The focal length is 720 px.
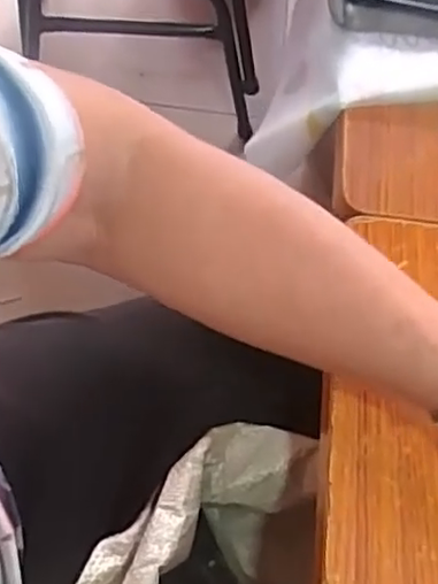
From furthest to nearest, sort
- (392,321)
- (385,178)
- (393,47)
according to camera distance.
1. (393,47)
2. (385,178)
3. (392,321)

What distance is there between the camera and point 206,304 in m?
0.337

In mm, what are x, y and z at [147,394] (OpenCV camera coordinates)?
(-50, 73, 506)

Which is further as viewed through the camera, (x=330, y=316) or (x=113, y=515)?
(x=113, y=515)

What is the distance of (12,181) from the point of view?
259 millimetres

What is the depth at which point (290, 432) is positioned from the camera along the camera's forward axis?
53.0cm

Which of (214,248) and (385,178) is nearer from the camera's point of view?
(214,248)

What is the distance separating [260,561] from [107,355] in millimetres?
277

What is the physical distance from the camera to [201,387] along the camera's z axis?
51.8cm

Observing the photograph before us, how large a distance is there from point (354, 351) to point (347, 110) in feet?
0.705

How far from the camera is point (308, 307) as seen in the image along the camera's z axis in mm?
324

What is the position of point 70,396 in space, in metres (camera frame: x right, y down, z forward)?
(-0.101, 0.072, 0.494)

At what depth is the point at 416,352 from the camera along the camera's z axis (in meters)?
0.313

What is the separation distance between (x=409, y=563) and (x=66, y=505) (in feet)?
0.784

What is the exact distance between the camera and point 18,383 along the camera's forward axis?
0.490m

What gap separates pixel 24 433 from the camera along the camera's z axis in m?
0.485

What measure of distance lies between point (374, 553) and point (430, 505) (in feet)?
0.136

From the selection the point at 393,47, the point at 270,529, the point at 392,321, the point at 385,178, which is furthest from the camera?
the point at 270,529

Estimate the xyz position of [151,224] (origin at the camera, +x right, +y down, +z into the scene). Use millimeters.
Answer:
(-29, -29, 317)

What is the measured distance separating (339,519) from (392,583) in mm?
42

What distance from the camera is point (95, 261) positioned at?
336 millimetres

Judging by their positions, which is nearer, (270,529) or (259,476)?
(259,476)

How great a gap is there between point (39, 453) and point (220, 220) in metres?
0.255
